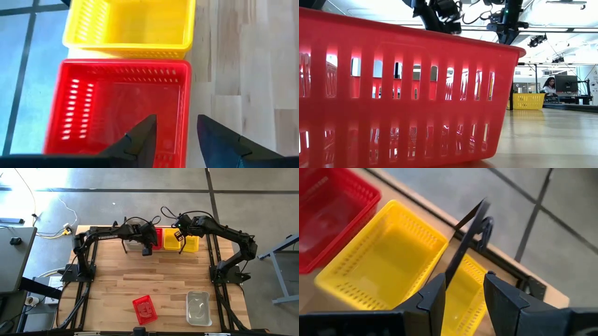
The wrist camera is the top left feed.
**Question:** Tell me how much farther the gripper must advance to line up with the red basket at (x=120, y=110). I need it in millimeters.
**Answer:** 135 mm

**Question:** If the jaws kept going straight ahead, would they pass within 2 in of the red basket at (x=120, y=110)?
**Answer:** No

